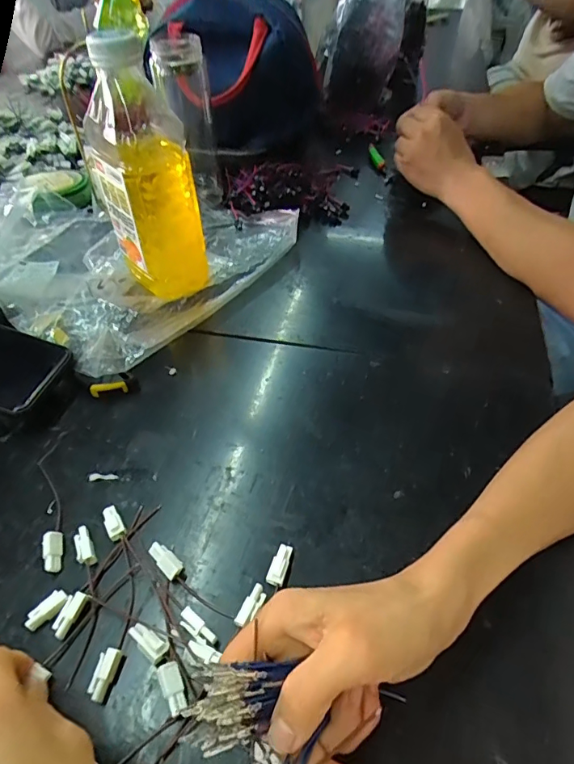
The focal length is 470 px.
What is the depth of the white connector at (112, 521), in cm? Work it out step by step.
Edges: (106, 507), (120, 540)
Real size ≈ 2.5 cm
Size in pixels = sqrt((120 - 106)^2 + (540 - 507)^2) = 36 px
Distance from the camera = focal length * real size / size in pixels = 470 * 2.5 / 36 = 32.6 cm
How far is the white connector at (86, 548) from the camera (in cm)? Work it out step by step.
Edges: (79, 526), (89, 566)
Real size ≈ 2.8 cm
Size in pixels = sqrt((89 - 79)^2 + (566 - 526)^2) = 41 px
Distance from the camera = focal length * real size / size in pixels = 470 * 2.8 / 41 = 32.1 cm
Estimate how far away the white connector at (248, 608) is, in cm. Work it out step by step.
Edges: (262, 586), (235, 625)
Real size ≈ 2.9 cm
Size in pixels = sqrt((262 - 235)^2 + (625 - 586)^2) = 47 px
Distance from the camera = focal length * real size / size in pixels = 470 * 2.9 / 47 = 29.0 cm
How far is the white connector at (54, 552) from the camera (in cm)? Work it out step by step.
Edges: (52, 530), (52, 573)
Real size ≈ 2.9 cm
Size in pixels = 573 - 530 = 43 px
Distance from the camera = focal length * real size / size in pixels = 470 * 2.9 / 43 = 31.7 cm
